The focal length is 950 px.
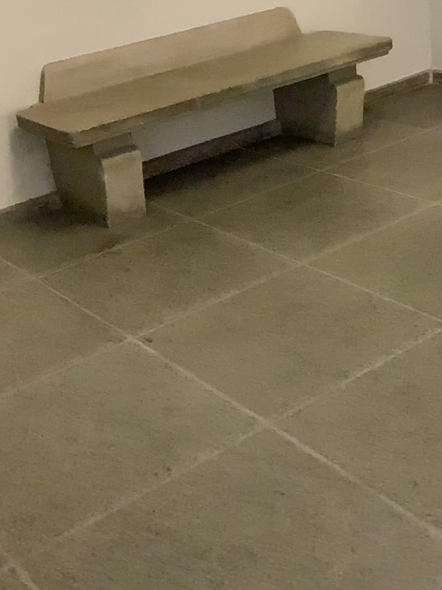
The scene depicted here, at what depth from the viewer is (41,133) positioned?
12.6ft

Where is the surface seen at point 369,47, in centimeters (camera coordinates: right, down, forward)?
(68, -113, 425)

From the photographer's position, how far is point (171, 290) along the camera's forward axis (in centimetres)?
321

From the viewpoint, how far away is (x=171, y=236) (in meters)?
3.64

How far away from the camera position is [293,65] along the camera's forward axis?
408 cm

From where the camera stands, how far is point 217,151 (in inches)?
174

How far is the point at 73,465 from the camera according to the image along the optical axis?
237 centimetres

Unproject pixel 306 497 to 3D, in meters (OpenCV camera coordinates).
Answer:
(0.19, 0.45, 2.14)

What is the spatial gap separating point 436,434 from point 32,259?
1.86m

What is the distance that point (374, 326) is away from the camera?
280 centimetres

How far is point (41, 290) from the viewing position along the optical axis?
3345 mm

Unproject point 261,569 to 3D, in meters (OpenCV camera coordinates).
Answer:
(0.08, 0.55, 1.96)

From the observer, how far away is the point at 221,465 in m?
2.29
